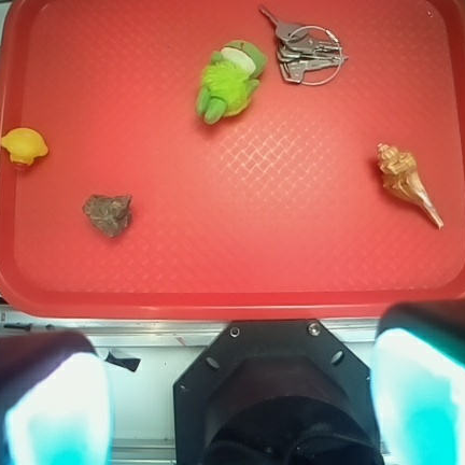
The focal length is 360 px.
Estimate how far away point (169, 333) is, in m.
0.277
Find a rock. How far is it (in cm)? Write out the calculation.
Pixel: (109, 214)
Edge pixels: (86, 216), (130, 216)
Apparent span = 130 − 86 = 44 px
Real span ≈ 3.2 cm
Depth = focal length × real span / apparent span = 360 × 3.2 / 44 = 26.2 cm
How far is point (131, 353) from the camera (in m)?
0.281
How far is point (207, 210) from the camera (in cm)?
28.8
